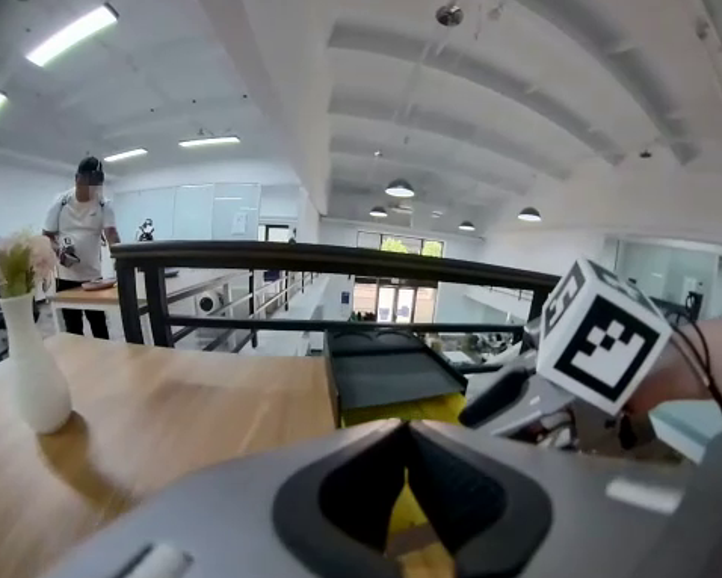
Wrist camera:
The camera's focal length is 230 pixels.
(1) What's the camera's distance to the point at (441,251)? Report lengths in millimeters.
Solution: Approximately 7280 millimeters.
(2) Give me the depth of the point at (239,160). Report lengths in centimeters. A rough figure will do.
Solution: That's 459 centimeters.
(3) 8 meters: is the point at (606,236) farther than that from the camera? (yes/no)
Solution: No
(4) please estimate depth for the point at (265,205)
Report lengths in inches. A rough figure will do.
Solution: I'd estimate 255 inches.
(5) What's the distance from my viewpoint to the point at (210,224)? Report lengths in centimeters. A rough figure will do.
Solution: Roughly 473 centimeters.
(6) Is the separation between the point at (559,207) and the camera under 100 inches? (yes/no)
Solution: No
